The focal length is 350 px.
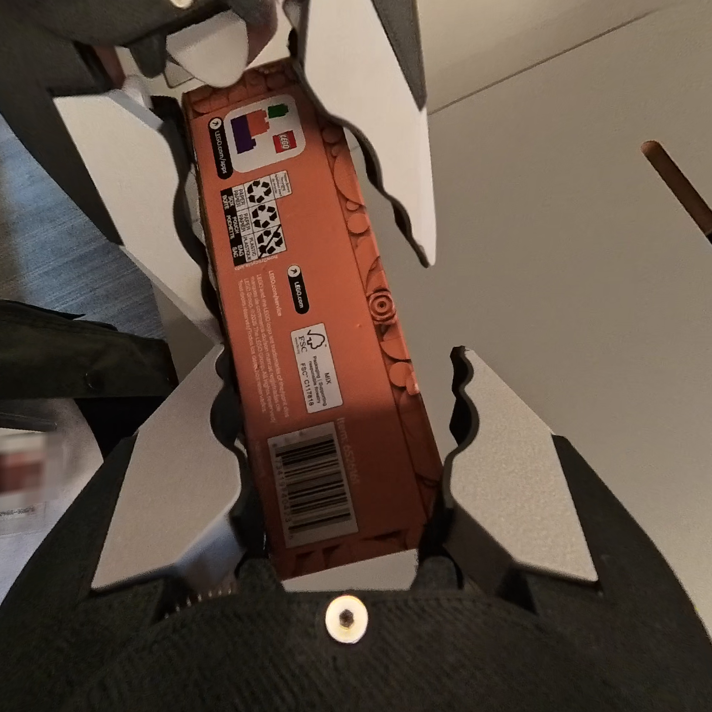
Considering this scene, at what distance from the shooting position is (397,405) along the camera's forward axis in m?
0.106

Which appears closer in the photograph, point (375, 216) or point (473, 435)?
point (473, 435)

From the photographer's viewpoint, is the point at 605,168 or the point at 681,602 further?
the point at 605,168

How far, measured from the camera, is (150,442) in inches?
3.34

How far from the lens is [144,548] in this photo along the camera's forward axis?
61 millimetres

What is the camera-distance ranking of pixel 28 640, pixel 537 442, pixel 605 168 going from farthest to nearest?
pixel 605 168
pixel 537 442
pixel 28 640

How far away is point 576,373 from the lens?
1.157ft

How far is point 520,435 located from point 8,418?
333 mm

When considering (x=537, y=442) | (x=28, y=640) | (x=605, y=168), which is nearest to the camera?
(x=28, y=640)

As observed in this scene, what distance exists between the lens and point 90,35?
0.087 meters

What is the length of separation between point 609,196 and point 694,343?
0.177 m

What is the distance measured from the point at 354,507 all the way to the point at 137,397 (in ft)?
1.166

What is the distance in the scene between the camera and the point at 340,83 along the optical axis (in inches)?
4.28

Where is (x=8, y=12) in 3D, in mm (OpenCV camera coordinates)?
(-80, -78, 85)

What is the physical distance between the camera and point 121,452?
0.267 feet

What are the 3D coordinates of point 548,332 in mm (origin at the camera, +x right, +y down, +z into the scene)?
(199, -22, 367)

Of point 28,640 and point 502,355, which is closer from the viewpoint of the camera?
point 28,640

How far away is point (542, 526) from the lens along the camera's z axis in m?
0.065

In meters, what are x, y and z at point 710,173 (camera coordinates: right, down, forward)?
(0.377, -0.192, 0.389)

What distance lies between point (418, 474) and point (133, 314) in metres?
1.502

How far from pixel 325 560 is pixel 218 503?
1.78 inches

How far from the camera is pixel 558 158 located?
16.44 inches

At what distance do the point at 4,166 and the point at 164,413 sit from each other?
2314 millimetres
